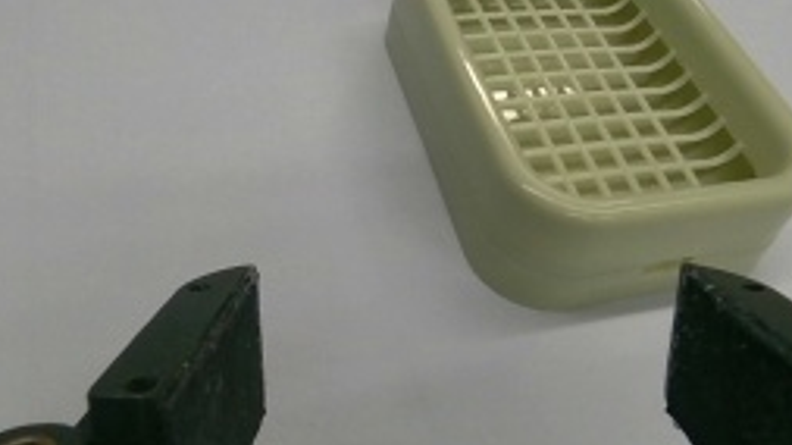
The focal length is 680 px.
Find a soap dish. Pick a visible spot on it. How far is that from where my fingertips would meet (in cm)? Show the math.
Where the fingertips would meet: at (456, 311), depth ≈ 11.2 cm
Soap dish: at (599, 98), depth ≈ 19.2 cm
Forward = object depth − fingertip depth = 19.2 − 11.2 = 8.0 cm
Right of the fingertips ≈ 4.8 cm
Down from the fingertips ≈ -5.6 cm
Total distance = √(forward² + right² + down²) = √(8.0² + 4.8² + (-5.6)²) = 10.9 cm
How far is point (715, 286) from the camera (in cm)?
9.2
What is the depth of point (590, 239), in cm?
15.0
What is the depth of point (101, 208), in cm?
17.0
